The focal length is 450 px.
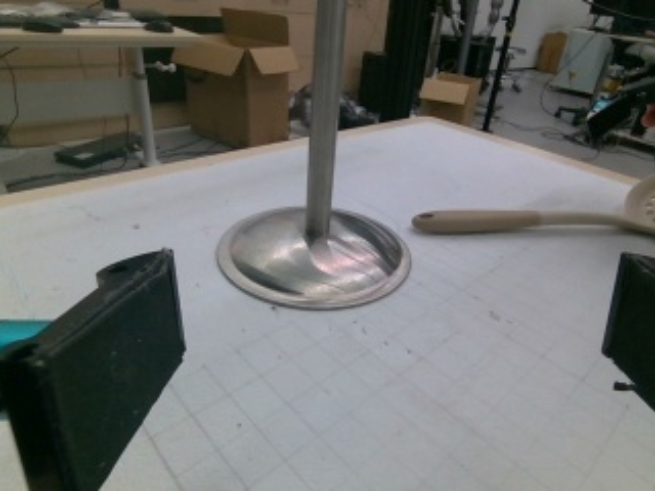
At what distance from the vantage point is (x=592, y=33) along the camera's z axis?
11.430 feet

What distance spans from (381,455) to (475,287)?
163 millimetres

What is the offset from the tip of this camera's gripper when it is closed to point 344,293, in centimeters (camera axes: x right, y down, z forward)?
(-0.3, 2.5, 19.1)

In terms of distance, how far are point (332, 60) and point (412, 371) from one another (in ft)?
0.636

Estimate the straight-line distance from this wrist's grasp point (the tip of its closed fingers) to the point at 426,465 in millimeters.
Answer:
131

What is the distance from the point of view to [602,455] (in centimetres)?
20.8

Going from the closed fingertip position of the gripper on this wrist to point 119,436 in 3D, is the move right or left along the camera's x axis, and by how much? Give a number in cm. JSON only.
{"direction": "left", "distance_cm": 4.9}

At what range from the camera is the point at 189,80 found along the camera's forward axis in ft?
8.134

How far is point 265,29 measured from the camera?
2342mm

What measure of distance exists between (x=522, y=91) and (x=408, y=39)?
2.419 meters

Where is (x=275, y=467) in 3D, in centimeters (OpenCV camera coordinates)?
(-2.3, 9.7, 19.5)

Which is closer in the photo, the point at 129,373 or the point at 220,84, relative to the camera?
the point at 129,373

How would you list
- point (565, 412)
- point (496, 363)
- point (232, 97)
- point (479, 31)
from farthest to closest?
point (479, 31) > point (232, 97) > point (496, 363) > point (565, 412)

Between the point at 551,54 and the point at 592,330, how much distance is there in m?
4.721

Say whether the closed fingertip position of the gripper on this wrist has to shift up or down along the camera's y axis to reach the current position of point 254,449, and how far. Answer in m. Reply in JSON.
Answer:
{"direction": "down", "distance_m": 0.085}

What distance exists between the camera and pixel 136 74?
1827 millimetres

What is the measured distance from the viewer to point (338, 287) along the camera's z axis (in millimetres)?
309

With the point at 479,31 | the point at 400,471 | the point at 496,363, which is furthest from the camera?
the point at 479,31

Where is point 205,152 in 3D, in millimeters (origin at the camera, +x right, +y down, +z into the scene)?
(-635, -488, 2361)

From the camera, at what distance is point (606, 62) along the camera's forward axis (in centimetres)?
348.0

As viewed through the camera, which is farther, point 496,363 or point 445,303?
point 445,303

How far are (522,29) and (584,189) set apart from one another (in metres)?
4.472

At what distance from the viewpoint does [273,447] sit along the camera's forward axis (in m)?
0.204

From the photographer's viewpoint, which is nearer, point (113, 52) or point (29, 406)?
point (29, 406)

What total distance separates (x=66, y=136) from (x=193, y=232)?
2.313 m

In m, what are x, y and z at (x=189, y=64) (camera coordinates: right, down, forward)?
(-0.701, -0.923, 2.291)

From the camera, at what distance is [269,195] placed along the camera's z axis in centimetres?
44.2
